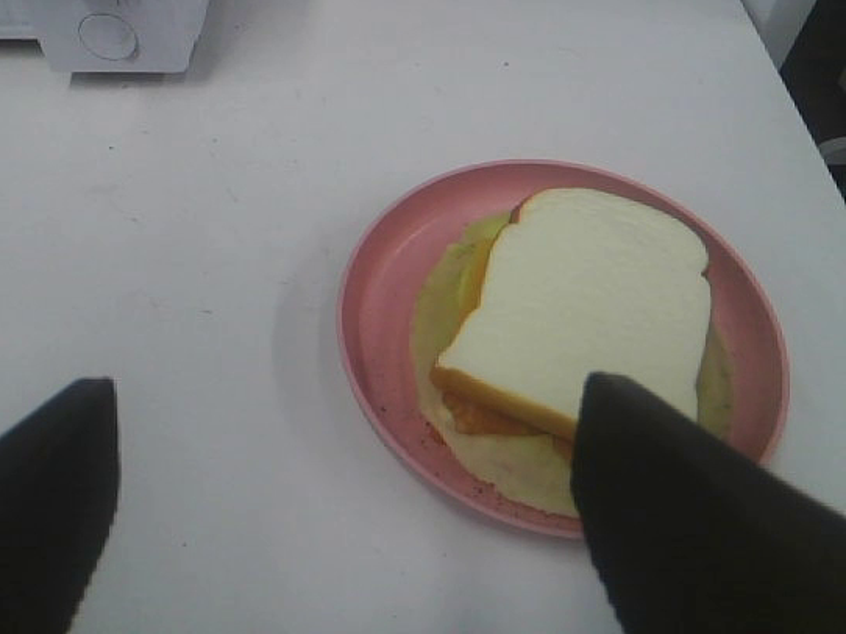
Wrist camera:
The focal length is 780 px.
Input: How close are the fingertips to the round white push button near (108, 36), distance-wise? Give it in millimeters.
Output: The round white push button near (108, 36) is 435 mm away.
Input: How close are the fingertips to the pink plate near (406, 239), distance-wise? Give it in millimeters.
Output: The pink plate near (406, 239) is 313 mm away.
